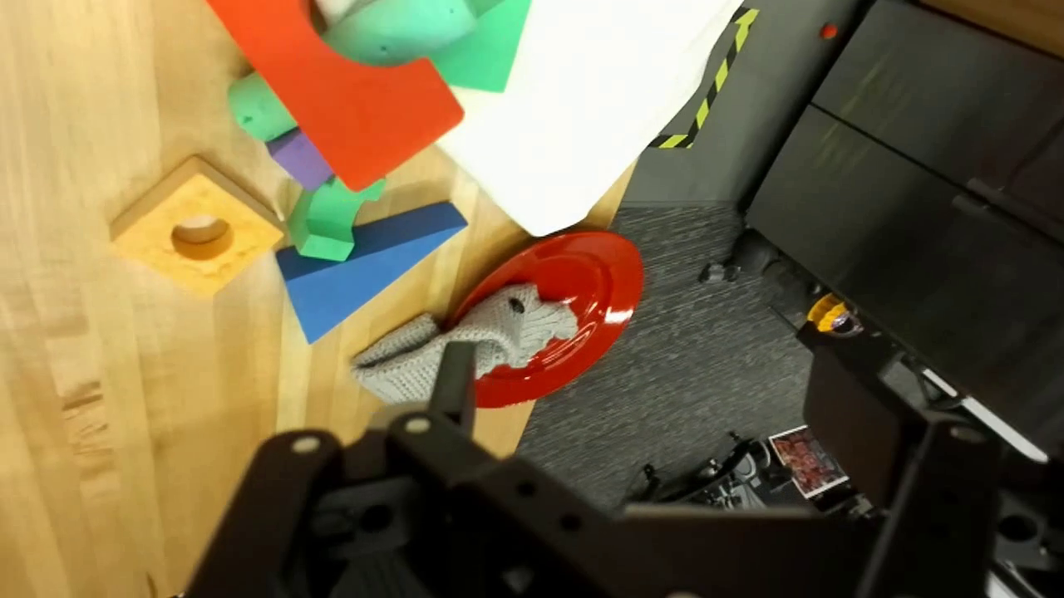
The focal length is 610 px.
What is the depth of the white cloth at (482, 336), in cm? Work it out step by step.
Physical size ≈ 24.3 cm
Edges: (357, 380), (569, 307)
Apparent size = √((569 - 357)² + (380 - 307)²) = 224 px
Distance from the camera = focal length × physical size / apparent size = 610 × 24.3 / 224 = 66.2 cm
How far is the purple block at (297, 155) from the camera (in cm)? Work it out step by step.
Physical size ≈ 4.0 cm
Edges: (279, 137), (324, 182)
Apparent size = √((324 - 279)² + (182 - 137)²) = 64 px
Distance from the camera = focal length × physical size / apparent size = 610 × 4.0 / 64 = 38.1 cm
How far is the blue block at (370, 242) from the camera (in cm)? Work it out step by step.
Physical size ≈ 12.9 cm
Edges: (290, 301), (418, 208)
Apparent size = √((418 - 290)² + (301 - 208)²) = 158 px
Distance from the camera = focal length × physical size / apparent size = 610 × 12.9 / 158 = 49.8 cm
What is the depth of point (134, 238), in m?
0.392
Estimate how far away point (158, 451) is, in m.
0.548
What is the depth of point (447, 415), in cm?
12.2
